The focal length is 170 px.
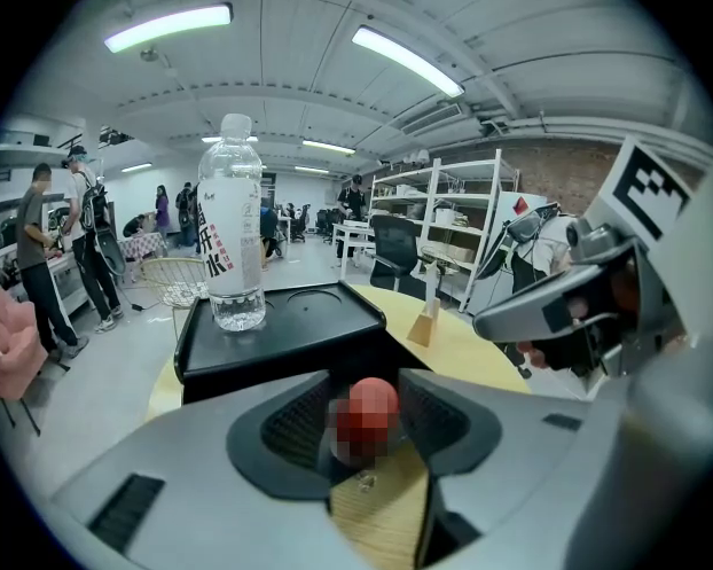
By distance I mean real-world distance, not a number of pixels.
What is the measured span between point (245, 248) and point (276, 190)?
20.763 feet

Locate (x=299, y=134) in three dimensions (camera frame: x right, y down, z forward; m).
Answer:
(-1.438, -3.736, 3.414)

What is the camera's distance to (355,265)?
3483 millimetres

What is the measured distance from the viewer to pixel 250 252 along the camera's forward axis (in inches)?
6.25

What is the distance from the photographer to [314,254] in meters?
4.052

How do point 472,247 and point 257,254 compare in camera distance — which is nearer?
point 257,254

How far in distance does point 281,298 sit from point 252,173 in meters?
0.177

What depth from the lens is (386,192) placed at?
355.5 centimetres

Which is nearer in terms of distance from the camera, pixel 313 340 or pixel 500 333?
pixel 500 333

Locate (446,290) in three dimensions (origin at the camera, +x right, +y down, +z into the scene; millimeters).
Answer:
(1359, 86, 2426)

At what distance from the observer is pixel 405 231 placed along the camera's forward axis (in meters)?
1.574

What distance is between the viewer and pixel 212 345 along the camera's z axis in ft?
0.478

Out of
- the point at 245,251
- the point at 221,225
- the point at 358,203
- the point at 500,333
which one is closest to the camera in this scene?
the point at 500,333

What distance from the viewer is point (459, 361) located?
25.9cm

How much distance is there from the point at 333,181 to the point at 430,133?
147.61 inches

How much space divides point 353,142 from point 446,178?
2.850 metres

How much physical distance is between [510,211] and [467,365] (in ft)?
6.689

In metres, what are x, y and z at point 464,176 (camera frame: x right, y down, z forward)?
(1.639, -1.676, 2.115)

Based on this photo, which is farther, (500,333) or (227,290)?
(227,290)

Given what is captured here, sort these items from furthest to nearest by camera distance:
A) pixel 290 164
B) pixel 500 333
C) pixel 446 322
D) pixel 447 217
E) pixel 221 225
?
pixel 290 164, pixel 447 217, pixel 446 322, pixel 221 225, pixel 500 333

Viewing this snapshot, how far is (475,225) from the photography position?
227.7cm

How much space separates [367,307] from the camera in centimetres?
25.7

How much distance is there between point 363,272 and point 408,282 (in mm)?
1692
